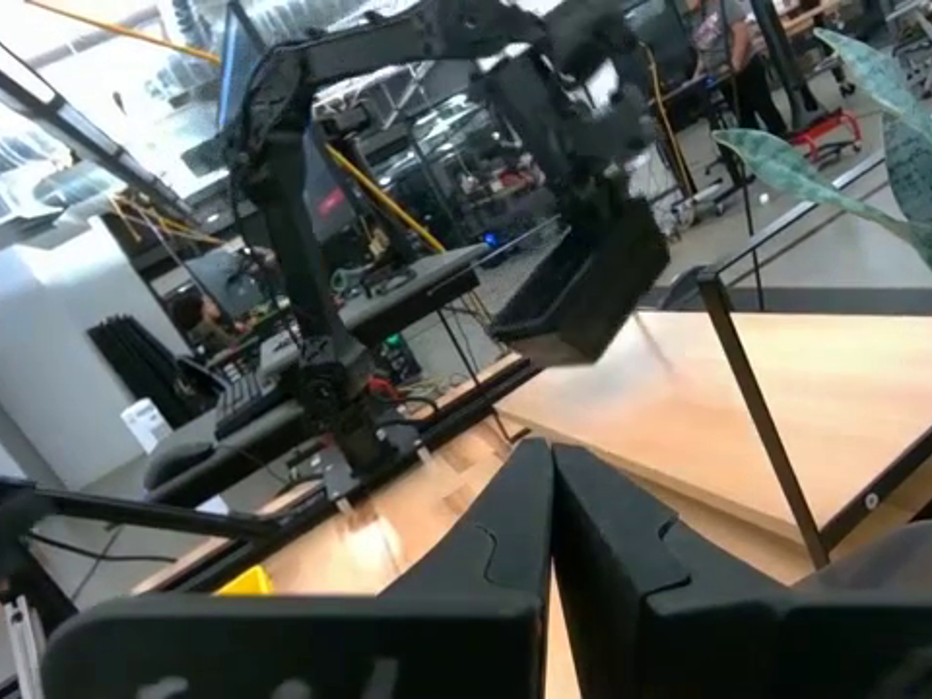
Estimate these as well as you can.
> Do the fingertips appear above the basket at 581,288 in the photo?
No.
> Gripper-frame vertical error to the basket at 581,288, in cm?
The gripper's vertical error to the basket at 581,288, expressed in its own frame, is 8.3 centimetres down.
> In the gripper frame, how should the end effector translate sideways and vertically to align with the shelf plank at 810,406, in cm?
It's 18.8 centimetres to the right and 11.4 centimetres down.
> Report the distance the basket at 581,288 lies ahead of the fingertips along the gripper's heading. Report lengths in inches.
17.2 inches.
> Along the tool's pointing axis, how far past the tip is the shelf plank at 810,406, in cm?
26.1 centimetres.
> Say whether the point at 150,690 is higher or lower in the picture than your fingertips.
The point at 150,690 is lower in the picture.
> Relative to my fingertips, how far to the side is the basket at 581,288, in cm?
Close to 6.4 centimetres to the right.
